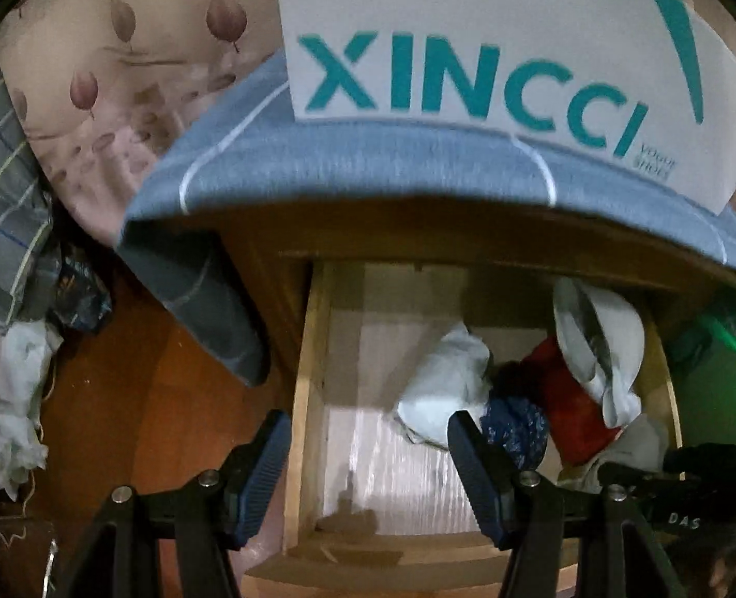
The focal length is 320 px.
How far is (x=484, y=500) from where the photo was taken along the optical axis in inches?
2.79

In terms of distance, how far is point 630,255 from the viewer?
0.519ft

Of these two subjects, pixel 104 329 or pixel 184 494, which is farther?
pixel 104 329

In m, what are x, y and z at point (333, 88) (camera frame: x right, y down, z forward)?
(-0.014, -0.090, 0.113)

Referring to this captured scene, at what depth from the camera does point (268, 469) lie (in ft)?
0.27

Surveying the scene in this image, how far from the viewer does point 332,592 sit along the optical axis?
0.10 m

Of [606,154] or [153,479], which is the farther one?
[153,479]

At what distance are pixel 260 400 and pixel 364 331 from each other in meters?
0.33

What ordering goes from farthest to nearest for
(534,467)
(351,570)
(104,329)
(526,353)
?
(104,329), (526,353), (534,467), (351,570)

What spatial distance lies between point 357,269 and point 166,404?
0.49 meters

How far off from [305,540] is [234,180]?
0.22 meters

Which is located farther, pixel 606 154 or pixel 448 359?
pixel 448 359

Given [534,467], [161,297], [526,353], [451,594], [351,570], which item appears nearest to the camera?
[451,594]

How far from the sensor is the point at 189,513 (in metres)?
0.05

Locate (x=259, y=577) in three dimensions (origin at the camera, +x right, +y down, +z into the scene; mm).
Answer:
(-53, 132, 102)

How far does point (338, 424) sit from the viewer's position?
265 mm

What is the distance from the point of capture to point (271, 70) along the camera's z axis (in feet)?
0.64

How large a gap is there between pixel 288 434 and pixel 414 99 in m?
0.14

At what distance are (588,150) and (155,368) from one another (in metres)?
0.76

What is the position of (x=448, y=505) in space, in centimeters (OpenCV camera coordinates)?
(7.0, 17.5, 22.3)

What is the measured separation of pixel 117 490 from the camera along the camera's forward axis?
53 mm

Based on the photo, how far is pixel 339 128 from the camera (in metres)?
0.11

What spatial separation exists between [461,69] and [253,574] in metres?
0.25
